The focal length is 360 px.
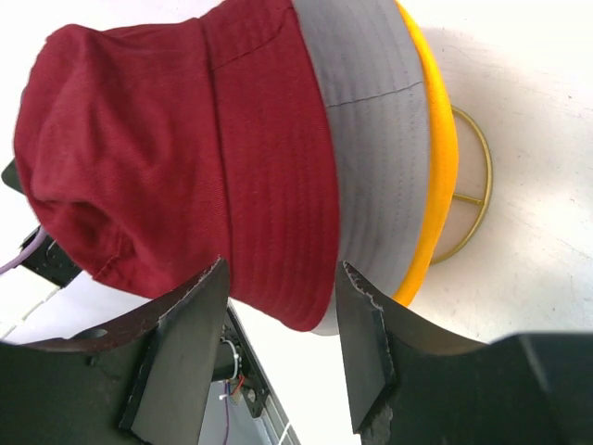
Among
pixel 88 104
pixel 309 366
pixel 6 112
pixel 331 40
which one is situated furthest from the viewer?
pixel 6 112

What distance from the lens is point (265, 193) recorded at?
162 millimetres

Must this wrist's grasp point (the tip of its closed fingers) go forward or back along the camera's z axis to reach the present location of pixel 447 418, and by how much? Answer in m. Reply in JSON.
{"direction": "back", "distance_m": 0.097}

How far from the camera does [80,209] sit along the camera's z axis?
0.607ft

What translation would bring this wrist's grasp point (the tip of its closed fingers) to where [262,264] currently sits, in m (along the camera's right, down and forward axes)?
(-0.010, 0.001, 0.025)

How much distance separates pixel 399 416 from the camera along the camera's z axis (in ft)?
0.218

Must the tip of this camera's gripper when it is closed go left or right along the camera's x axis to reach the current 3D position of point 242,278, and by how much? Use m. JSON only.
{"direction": "left", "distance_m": 0.021}

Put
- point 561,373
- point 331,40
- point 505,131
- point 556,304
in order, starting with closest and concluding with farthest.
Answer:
point 561,373
point 331,40
point 556,304
point 505,131

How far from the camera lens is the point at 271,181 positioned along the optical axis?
0.528 ft

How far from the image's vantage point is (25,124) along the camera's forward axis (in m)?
0.180

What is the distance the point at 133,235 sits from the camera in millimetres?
167

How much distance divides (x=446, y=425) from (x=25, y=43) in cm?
70.5

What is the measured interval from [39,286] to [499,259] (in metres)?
0.467

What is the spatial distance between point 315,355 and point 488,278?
0.247 metres

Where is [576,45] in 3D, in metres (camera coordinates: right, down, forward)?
(0.176, -0.114, 0.226)

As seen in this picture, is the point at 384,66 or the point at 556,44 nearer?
the point at 384,66

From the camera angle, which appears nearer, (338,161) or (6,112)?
(338,161)

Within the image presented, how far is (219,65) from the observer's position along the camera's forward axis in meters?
0.166

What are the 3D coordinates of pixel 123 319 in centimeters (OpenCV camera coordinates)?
(-4.1, 2.2, 8.6)

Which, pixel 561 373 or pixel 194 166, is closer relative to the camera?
pixel 561 373

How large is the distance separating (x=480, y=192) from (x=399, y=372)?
0.251 meters

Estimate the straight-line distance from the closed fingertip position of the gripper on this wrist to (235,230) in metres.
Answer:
0.031

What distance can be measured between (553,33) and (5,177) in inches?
19.61

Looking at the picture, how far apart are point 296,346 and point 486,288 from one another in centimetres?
28.2

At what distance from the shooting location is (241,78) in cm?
16.4

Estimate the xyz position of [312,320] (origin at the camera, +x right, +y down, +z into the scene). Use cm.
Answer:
(0.8, 4.9, 19.3)

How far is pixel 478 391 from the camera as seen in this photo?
44mm
